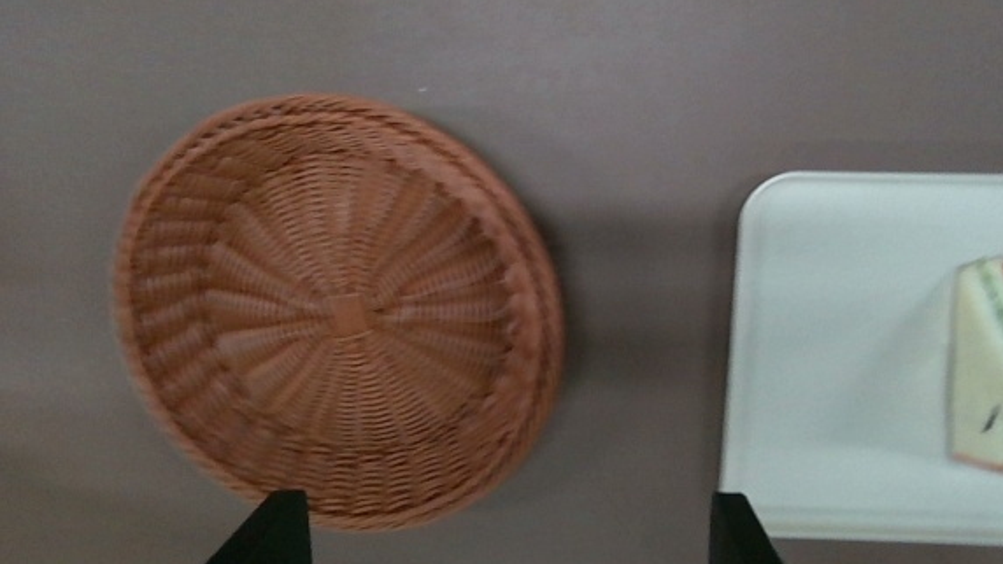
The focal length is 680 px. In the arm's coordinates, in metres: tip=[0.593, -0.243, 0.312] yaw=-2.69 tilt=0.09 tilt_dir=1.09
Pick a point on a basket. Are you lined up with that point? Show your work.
Basket: pixel (334, 312)
Spot straight below the gripper: (577, 260)
Offset right in the picture: about -0.171 m
Offset up in the picture: about -0.036 m
Picture right, in the arm's axes = (cos(yaw), sin(yaw)) = (cos(-2.69), sin(-2.69)) = (-0.900, -0.436)
Picture up, in the arm's axes = (-sin(yaw), cos(yaw)) = (0.436, -0.900)
Move = offset right * picture right + offset up * picture up = -0.171 * (-0.900, -0.436) + (-0.036) * (0.436, -0.900) = (0.138, 0.107) m
Target = tip + move = (0.593, -0.243) + (0.138, 0.107) = (0.731, -0.136) m
Length of the move = sqrt(0.138^2 + 0.107^2) = 0.175 m
Lined up (within 0.02 m)? 0.175 >= 0.02, so no
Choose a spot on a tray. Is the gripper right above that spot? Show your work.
Tray: pixel (844, 379)
Spot straight below the gripper: (577, 260)
Offset right in the picture: about 0.186 m
Offset up in the picture: about -0.084 m
Picture right, in the arm's axes = (cos(yaw), sin(yaw)) = (cos(-2.69), sin(-2.69)) = (-0.900, -0.436)
Picture up, in the arm's axes = (-sin(yaw), cos(yaw)) = (0.436, -0.900)
Move = offset right * picture right + offset up * picture up = 0.186 * (-0.900, -0.436) + (-0.084) * (0.436, -0.900) = (-0.204, -0.005) m
Target = tip + move = (0.593, -0.243) + (-0.204, -0.005) = (0.389, -0.248) m
Length of the move = sqrt((-0.204)^2 + (-0.005)^2) = 0.204 m
Lined up (within 0.02 m)? 0.204 >= 0.02, so no
